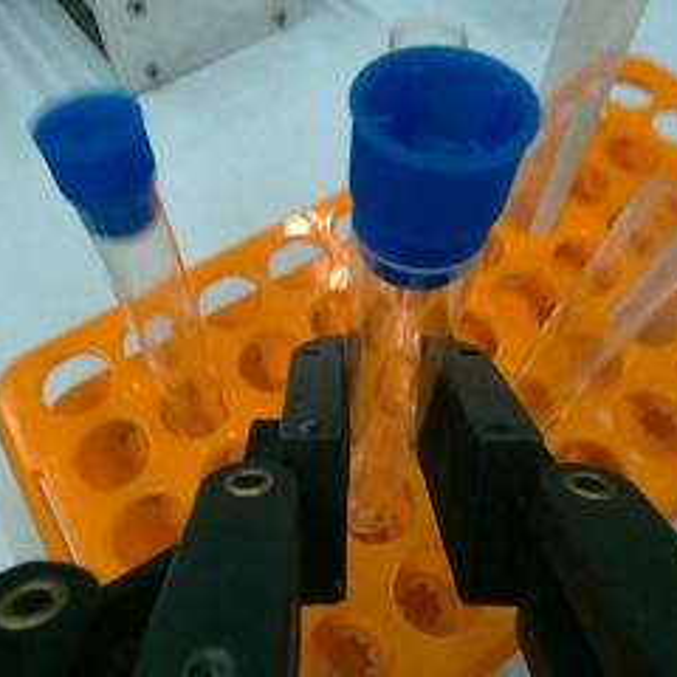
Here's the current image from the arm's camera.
> I'm wondering whether the blue cap located at [444, 105] is less wide than 3 centimeters. Write 1 for yes and 0 for no.
1
> Actual length of the blue cap located at [444, 105], please. Measure in cm. Roughly is fine.
around 2 centimeters
